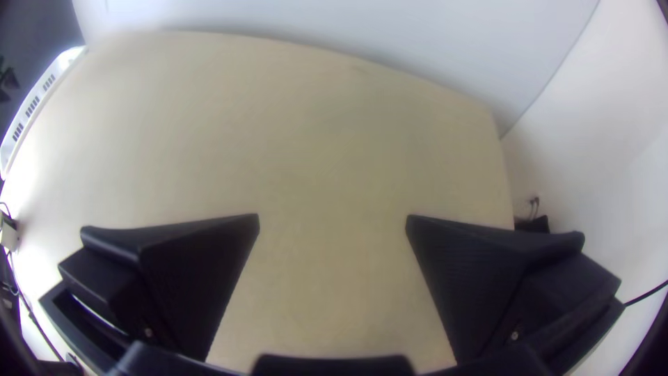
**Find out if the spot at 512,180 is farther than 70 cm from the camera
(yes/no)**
yes

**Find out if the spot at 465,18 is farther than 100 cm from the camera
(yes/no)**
no

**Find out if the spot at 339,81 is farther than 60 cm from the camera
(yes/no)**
no

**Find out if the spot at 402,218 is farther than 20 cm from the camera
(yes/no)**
yes

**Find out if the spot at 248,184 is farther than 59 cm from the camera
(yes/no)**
no

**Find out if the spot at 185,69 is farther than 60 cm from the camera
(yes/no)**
no

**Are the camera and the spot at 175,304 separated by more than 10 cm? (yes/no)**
no

